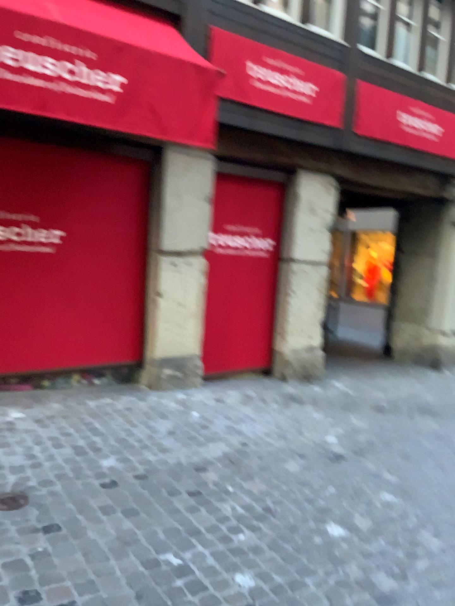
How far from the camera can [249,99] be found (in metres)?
4.70

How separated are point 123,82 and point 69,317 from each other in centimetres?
197

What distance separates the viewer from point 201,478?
2.97 m

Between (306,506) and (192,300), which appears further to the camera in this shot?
(192,300)

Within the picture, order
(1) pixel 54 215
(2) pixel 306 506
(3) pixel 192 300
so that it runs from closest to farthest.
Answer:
(2) pixel 306 506
(1) pixel 54 215
(3) pixel 192 300

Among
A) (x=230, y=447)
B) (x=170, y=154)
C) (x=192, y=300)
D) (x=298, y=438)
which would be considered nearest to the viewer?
(x=230, y=447)

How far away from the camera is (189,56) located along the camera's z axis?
151 inches

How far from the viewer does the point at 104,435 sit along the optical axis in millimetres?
3420

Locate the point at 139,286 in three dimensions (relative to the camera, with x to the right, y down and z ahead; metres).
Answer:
(-0.79, -0.09, 4.62)

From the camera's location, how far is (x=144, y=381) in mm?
4602

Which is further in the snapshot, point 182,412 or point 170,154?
point 170,154

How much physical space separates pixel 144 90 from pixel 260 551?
113 inches

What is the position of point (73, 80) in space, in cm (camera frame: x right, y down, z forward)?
(-94, -132, 311)

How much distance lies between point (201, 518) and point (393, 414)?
2828 mm

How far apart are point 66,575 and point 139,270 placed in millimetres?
2937

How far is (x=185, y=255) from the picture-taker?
473cm

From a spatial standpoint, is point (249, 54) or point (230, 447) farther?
point (249, 54)

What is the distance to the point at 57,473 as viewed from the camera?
9.25ft

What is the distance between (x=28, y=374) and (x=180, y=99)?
2483mm

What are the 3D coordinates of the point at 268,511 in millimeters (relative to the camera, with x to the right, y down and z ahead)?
(217, 1135, 2684)

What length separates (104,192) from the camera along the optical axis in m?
4.38

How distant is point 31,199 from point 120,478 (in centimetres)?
231

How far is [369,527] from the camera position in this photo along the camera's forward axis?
2.65 m
